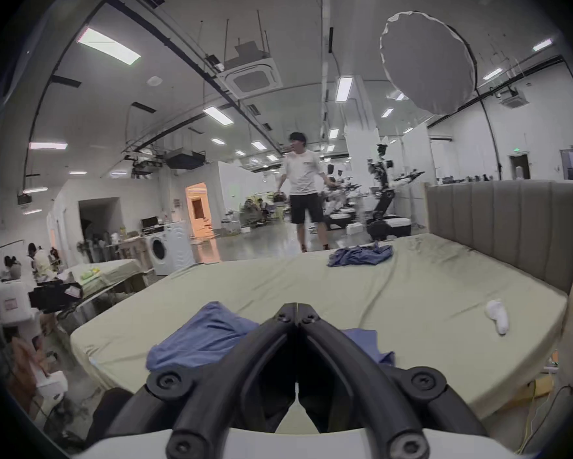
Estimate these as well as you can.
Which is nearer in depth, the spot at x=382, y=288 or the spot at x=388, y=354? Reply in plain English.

The spot at x=388, y=354.

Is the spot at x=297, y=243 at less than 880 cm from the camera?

Yes.

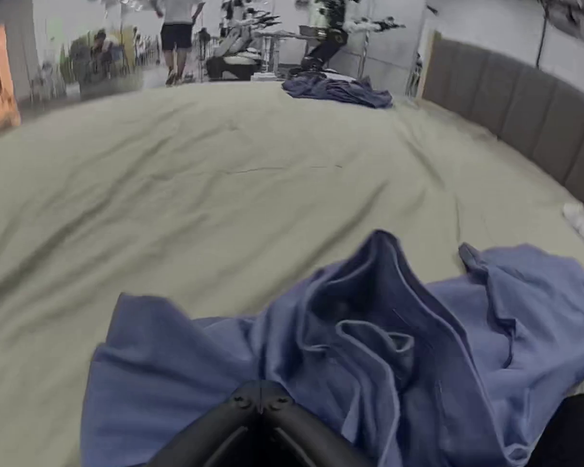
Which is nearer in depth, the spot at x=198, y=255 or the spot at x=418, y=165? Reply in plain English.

The spot at x=198, y=255.

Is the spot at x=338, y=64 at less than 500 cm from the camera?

Yes.

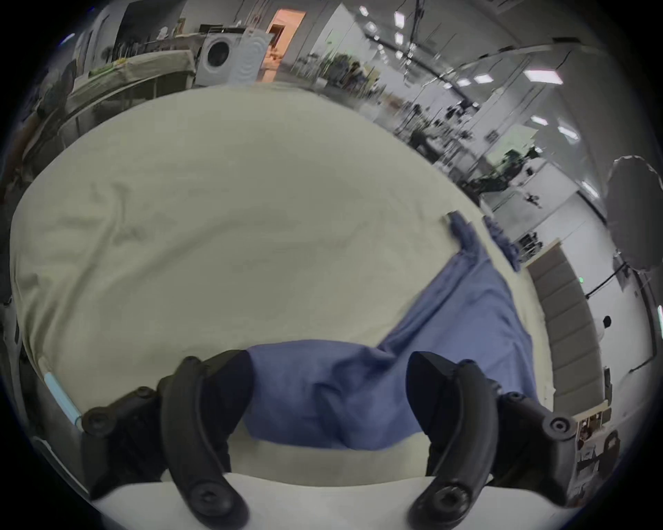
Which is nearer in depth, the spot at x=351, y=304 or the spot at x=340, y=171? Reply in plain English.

The spot at x=351, y=304.

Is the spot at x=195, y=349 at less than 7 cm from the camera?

No.

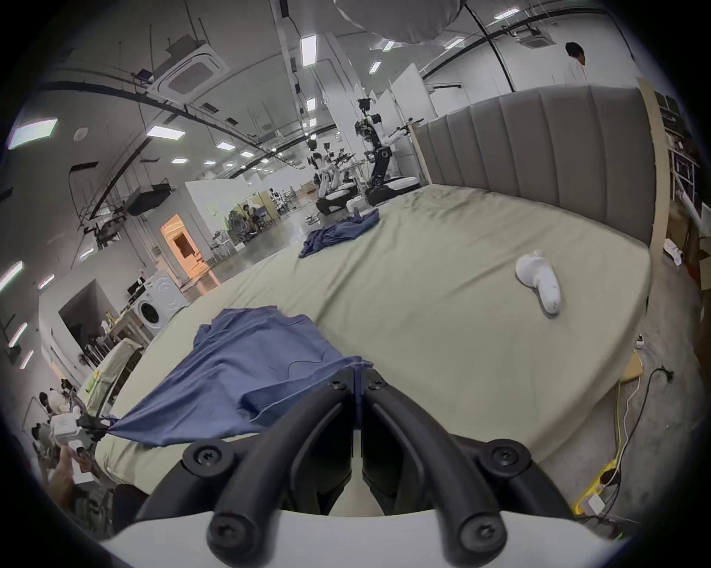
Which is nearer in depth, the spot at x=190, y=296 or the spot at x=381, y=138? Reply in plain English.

The spot at x=381, y=138.

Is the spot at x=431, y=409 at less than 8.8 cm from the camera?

No.

